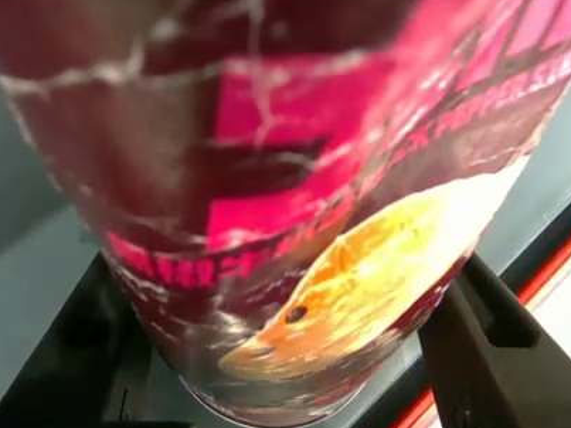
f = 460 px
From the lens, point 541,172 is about 7.6 inches away.
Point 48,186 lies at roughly 6.6 inches from the camera.
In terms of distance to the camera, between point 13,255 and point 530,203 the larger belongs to point 530,203.
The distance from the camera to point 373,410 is 6.4 inches.
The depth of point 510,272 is 7.1 inches.
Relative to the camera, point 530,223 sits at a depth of 7.3 inches.
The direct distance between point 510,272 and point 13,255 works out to 7.2 inches.
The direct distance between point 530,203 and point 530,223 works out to 0.3 inches.
